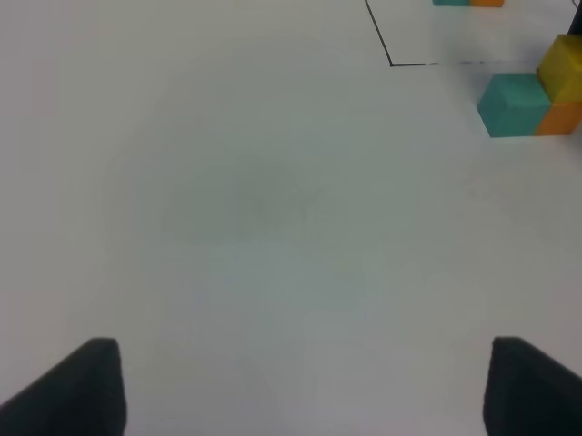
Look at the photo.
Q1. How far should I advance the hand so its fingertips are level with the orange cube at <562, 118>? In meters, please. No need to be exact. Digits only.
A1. 0.38

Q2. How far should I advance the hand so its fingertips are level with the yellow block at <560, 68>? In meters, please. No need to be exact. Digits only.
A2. 0.37

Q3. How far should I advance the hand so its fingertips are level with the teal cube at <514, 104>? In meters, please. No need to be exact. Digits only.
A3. 0.37

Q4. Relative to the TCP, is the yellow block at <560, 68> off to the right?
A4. yes

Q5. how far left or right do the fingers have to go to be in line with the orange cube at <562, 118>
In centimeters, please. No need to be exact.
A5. 23 to the right

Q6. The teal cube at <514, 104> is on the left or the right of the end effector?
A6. right

